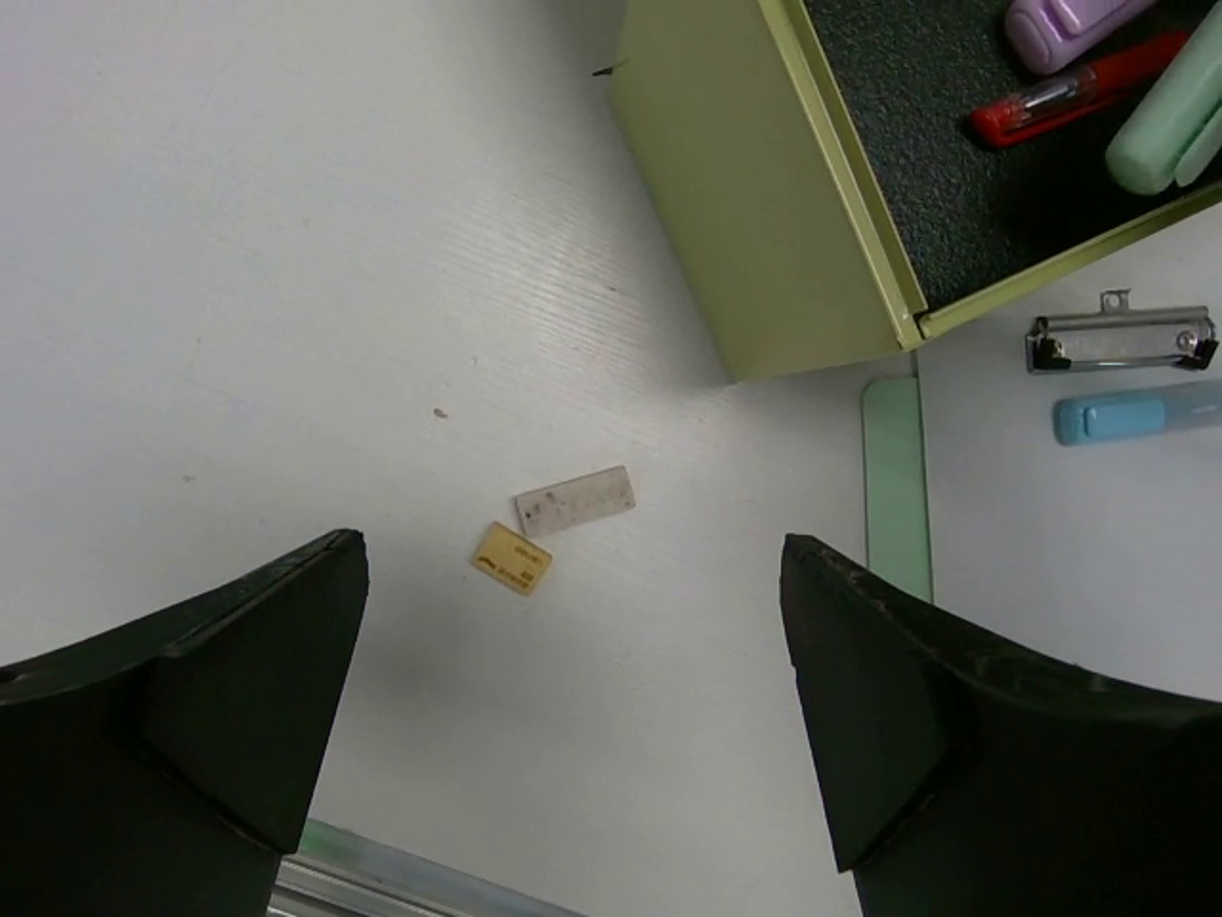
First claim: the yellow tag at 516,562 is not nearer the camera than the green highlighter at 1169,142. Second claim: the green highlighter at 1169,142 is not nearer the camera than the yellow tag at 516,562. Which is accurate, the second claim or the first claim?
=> The first claim.
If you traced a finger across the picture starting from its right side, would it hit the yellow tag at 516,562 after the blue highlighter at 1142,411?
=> Yes.
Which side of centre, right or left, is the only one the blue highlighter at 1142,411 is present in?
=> Right.
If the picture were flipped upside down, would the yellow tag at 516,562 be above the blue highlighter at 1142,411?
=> Yes.
